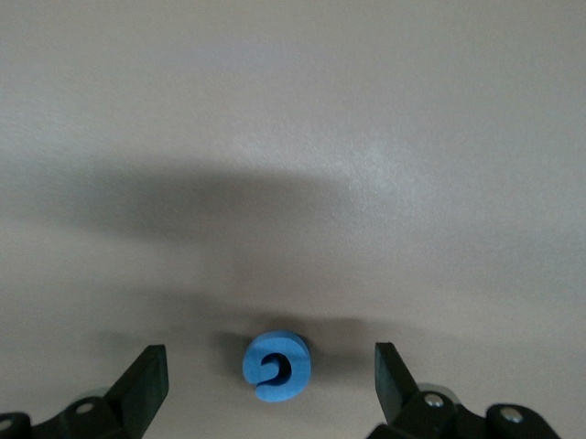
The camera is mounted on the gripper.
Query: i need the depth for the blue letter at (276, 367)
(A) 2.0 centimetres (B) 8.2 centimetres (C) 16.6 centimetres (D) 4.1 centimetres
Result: (C)
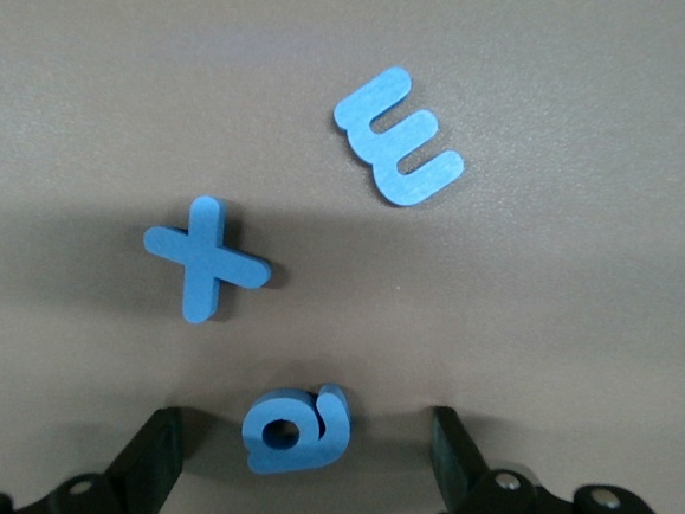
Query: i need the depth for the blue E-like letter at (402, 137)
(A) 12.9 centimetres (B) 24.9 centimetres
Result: (A)
